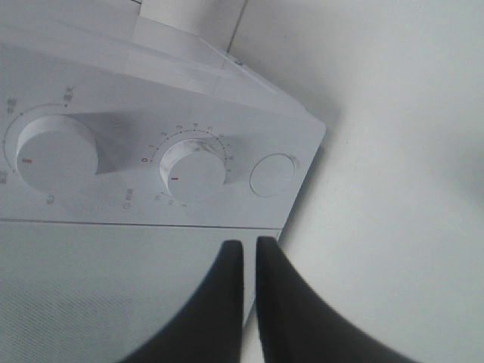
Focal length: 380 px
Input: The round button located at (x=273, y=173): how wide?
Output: Around 3 cm, I'd say.
